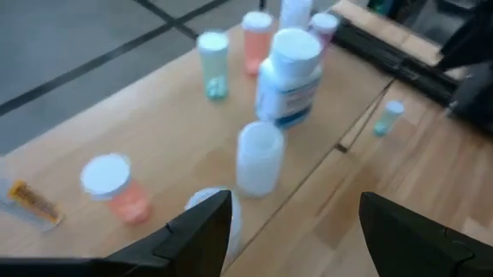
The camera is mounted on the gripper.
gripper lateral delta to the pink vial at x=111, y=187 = Left: 4 inches.
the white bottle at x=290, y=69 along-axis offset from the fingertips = 5 inches.
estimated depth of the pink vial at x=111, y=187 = 6 inches.
